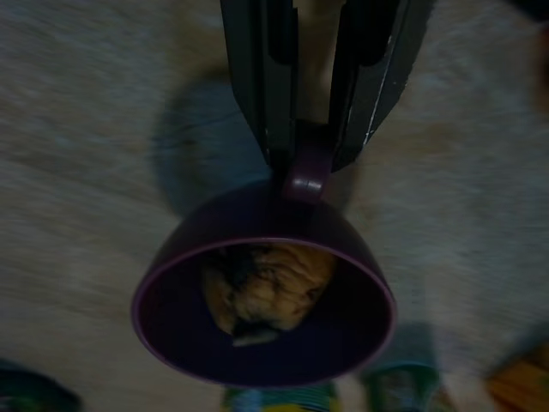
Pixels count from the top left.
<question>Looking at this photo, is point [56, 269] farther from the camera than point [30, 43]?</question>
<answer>Yes.</answer>
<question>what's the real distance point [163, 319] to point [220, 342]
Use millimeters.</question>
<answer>33 millimetres.</answer>
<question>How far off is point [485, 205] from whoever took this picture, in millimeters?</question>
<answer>177 millimetres.</answer>
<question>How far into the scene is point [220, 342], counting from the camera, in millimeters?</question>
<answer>162 millimetres.</answer>
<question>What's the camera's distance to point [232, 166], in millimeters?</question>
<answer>159 millimetres.</answer>
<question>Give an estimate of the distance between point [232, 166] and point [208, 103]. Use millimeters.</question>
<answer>31 millimetres.</answer>
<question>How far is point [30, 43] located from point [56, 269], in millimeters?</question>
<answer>130 millimetres.</answer>
